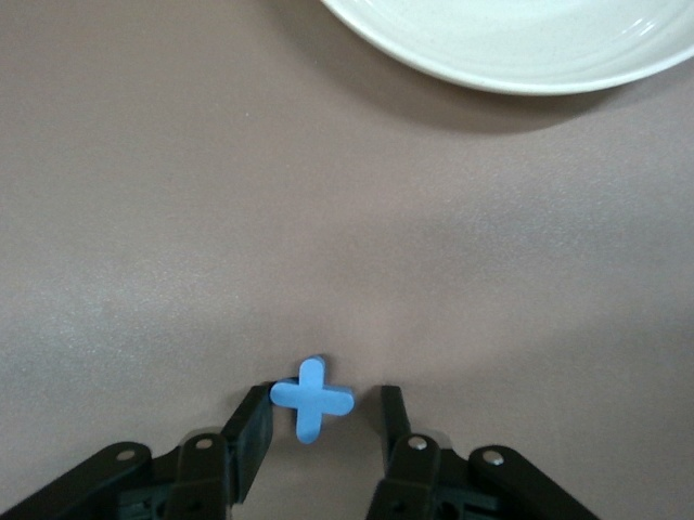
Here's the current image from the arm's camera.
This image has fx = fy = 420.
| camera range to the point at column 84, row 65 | 16.1 centimetres |
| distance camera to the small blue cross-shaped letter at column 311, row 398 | 14.7 centimetres |
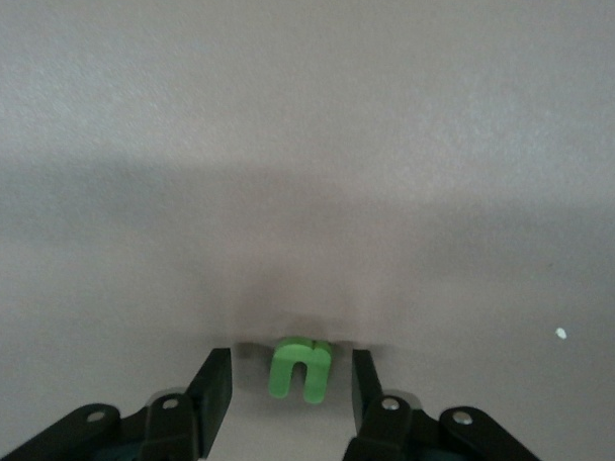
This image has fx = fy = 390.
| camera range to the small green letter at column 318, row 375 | 15.1 centimetres |
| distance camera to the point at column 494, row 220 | 14.9 centimetres |
